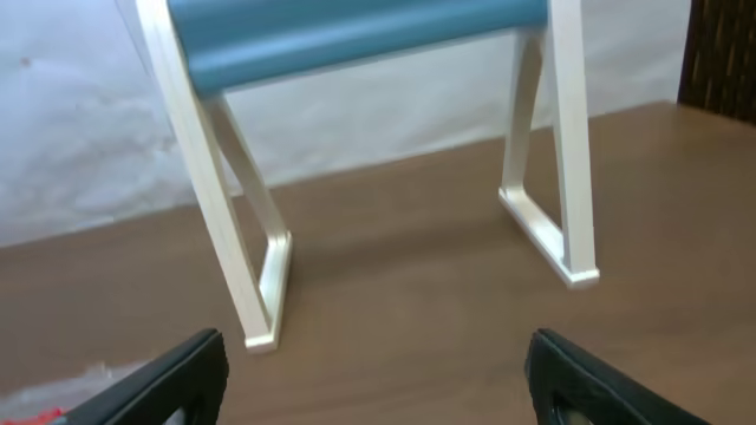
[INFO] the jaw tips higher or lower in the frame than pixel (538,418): higher
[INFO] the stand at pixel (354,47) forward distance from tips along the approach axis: 23.3 centimeters
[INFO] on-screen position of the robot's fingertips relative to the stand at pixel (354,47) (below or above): below
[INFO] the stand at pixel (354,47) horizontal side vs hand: left
